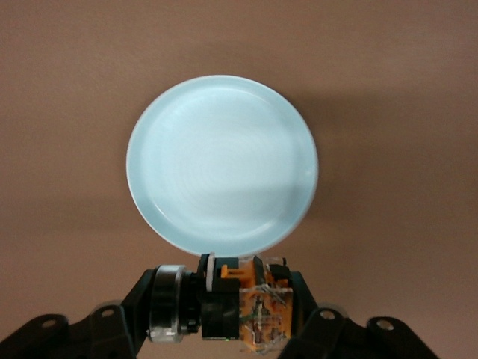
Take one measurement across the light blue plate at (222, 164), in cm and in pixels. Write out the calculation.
Real size ≈ 18.6 cm
Opposite edges: (126, 166), (317, 166)
Size in pixels = 317 - 126 = 191 px
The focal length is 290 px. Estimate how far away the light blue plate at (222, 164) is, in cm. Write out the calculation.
Depth = focal length * real size / size in pixels = 290 * 18.6 / 191 = 28.2 cm
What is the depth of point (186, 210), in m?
0.310
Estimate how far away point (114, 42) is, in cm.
26.3
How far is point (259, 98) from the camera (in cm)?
27.5
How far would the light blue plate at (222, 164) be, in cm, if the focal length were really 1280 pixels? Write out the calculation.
Depth = focal length * real size / size in pixels = 1280 * 18.6 / 191 = 124.6 cm
